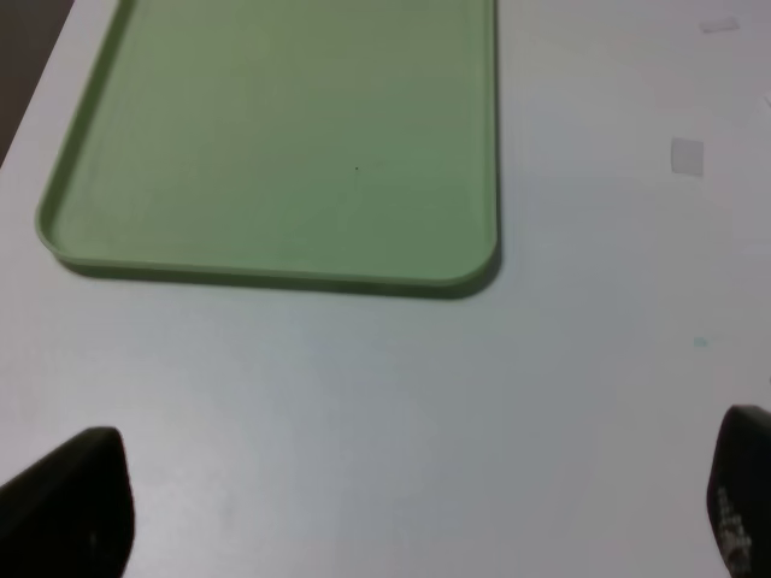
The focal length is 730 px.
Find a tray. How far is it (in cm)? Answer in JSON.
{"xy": [282, 143], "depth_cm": 44.2}
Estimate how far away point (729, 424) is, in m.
0.12
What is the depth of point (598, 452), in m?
0.35
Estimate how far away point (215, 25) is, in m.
0.49
